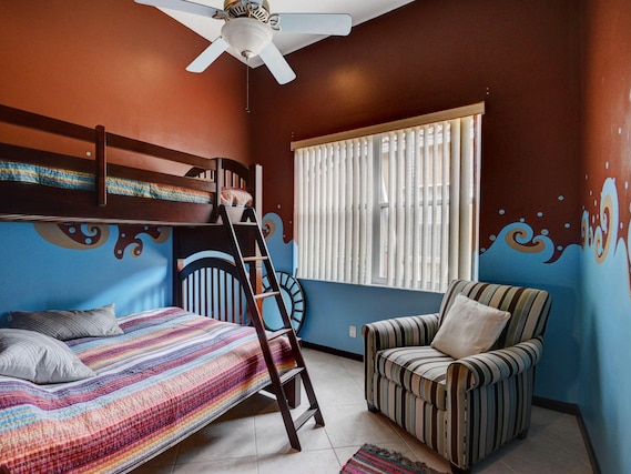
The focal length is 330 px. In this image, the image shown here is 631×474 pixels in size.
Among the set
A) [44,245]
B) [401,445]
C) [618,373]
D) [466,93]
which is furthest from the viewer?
[466,93]

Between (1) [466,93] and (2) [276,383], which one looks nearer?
(2) [276,383]

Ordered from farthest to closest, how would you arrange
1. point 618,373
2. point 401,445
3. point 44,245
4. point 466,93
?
1. point 466,93
2. point 44,245
3. point 401,445
4. point 618,373

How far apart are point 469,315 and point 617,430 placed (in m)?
0.81

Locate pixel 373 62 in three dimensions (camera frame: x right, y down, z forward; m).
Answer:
(0.54, -1.65, 3.17)

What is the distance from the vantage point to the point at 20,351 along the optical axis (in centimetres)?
145

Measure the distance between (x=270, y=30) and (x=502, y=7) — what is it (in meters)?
1.94

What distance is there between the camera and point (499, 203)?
262cm

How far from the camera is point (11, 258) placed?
2.15 metres

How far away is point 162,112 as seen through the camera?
9.98ft

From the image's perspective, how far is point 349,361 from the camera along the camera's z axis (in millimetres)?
3250

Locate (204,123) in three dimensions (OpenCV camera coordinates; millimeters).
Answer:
(-1176, -1194, 3458)

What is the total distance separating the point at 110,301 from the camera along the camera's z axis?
107 inches

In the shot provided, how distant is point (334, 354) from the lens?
3.41 metres

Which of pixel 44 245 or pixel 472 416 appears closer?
pixel 472 416

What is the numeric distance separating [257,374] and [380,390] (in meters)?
0.81

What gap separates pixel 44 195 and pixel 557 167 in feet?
10.2

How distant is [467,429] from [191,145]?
320cm

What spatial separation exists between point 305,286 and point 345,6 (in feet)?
8.81

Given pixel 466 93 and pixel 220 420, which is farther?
pixel 466 93

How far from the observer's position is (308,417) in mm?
2055

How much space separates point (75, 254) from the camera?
8.15 feet

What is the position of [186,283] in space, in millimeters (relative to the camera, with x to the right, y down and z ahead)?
(-1283, 462, 3248)
